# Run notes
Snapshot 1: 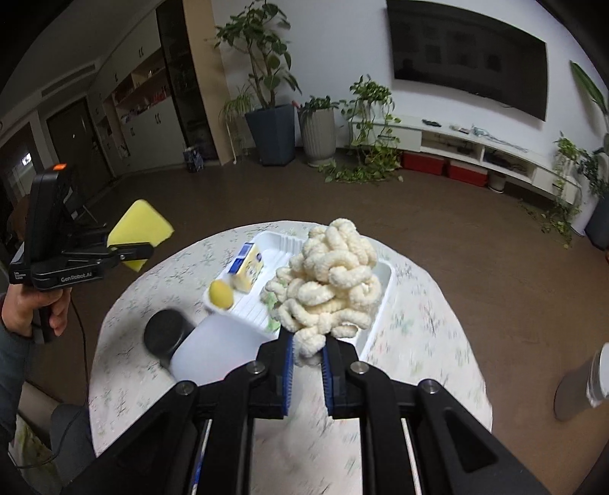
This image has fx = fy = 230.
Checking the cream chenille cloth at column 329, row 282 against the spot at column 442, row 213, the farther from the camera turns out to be the spot at column 442, row 213.
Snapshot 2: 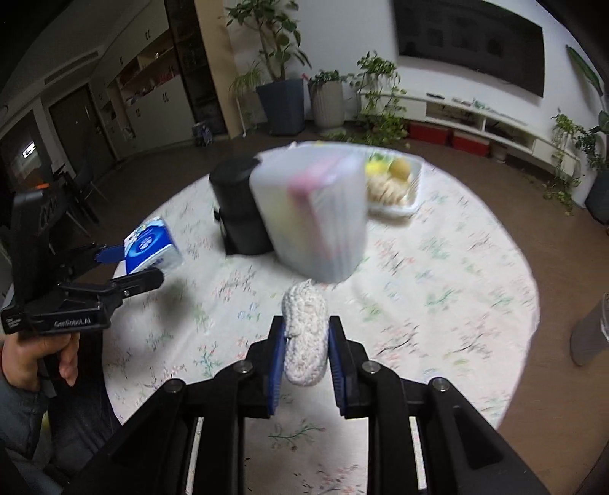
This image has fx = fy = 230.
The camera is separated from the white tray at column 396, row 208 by 11.4 inches.
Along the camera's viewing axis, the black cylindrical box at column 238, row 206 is 10.1 inches out.
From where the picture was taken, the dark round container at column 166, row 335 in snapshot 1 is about 8.4 inches away.
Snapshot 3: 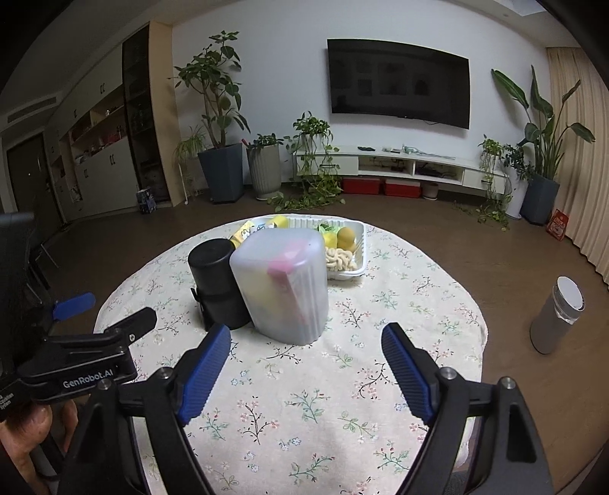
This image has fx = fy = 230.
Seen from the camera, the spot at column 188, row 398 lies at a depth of 2.5 inches.
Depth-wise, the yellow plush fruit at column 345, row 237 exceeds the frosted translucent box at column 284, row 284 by 7.5 inches.
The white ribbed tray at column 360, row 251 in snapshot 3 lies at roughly 17.0 inches from the camera.
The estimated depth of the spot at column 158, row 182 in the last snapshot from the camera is 83.5 inches.
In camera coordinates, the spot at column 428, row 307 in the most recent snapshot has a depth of 13.0 inches.
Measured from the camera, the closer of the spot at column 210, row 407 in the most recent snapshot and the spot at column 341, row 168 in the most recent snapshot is the spot at column 210, row 407 in the most recent snapshot.
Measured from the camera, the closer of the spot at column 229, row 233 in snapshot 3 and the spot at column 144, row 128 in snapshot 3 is the spot at column 229, row 233 in snapshot 3.
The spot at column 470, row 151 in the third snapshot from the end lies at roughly 52.8 inches from the camera.
